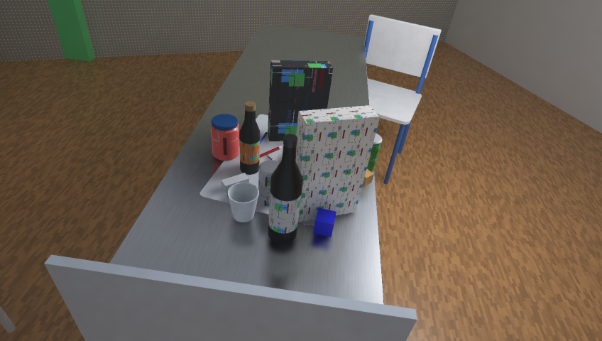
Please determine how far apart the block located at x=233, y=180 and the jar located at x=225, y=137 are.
14.4 centimeters.
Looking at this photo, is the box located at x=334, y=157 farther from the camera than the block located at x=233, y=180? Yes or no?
No.
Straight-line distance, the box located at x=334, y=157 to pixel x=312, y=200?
14.2 centimeters.
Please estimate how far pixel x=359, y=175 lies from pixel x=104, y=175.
174.6 centimeters.
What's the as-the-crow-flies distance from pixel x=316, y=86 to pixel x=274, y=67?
15.2 centimeters.
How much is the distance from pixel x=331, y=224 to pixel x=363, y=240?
10.5 centimeters.
